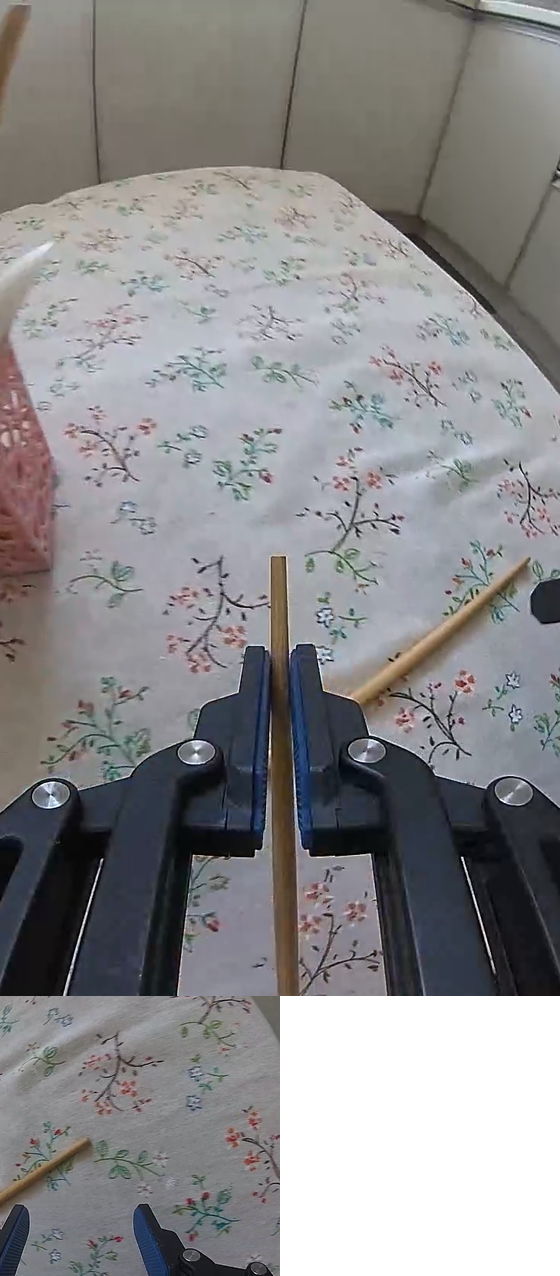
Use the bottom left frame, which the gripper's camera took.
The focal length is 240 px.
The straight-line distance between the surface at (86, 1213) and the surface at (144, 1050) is 11.3 cm.
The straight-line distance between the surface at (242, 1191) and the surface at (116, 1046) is 12.0 cm.
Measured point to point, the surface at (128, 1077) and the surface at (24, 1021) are 9.8 cm apart.
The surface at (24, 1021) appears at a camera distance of 15.7 cm.
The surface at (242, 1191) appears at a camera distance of 13.6 cm.
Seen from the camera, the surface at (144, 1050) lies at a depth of 14.5 cm.
